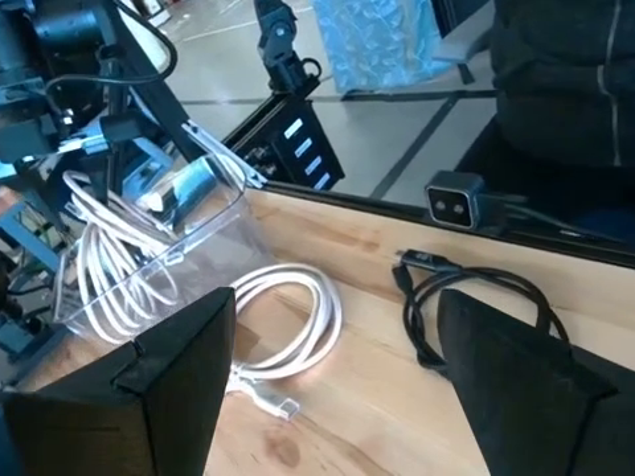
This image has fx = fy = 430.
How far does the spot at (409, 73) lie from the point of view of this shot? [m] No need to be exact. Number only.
2.66
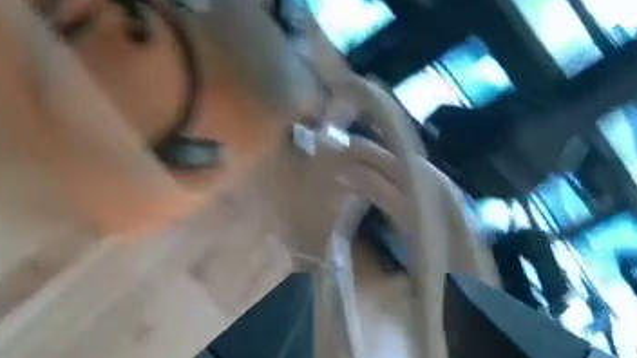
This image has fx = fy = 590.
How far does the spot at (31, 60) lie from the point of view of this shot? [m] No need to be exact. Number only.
0.28
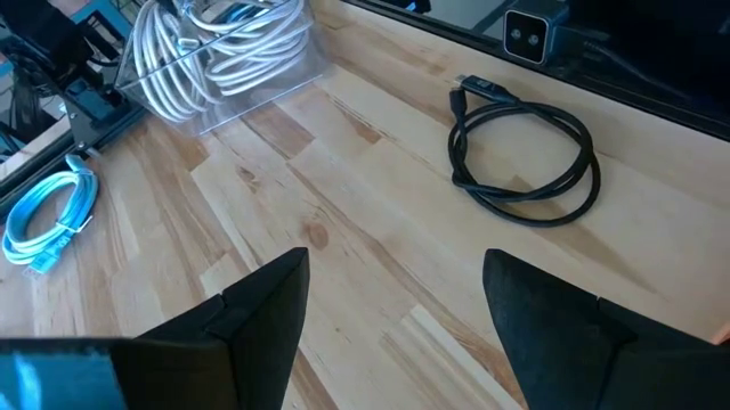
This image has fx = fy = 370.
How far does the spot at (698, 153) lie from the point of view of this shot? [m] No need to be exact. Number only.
0.25
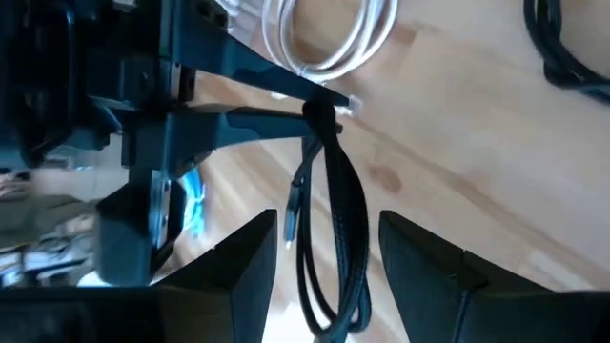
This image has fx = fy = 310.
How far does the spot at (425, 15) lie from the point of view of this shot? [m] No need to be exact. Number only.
0.23
